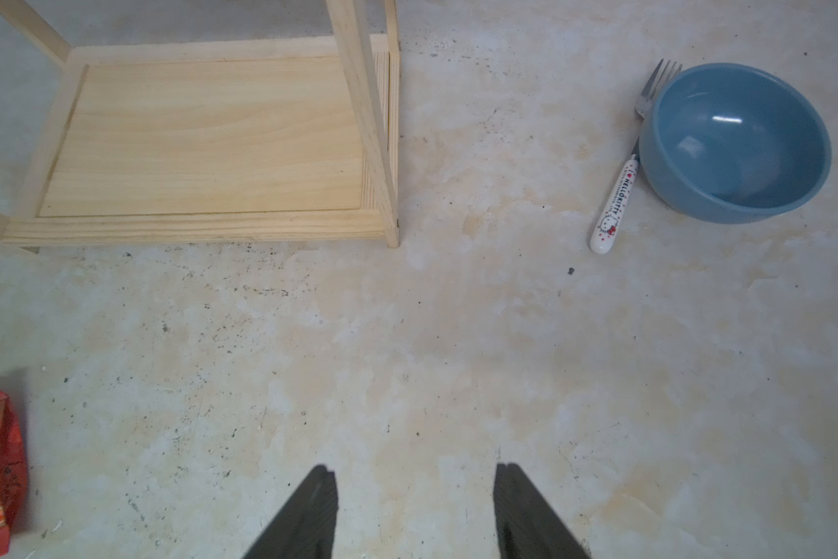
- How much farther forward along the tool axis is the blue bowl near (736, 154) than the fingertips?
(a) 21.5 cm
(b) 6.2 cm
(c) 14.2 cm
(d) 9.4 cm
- a
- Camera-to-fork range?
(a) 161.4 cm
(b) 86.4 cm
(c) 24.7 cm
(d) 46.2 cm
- c
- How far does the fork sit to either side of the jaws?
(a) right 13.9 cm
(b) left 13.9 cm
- a
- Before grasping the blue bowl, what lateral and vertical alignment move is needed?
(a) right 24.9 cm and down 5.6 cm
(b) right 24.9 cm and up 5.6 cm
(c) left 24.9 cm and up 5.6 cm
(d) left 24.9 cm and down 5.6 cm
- b
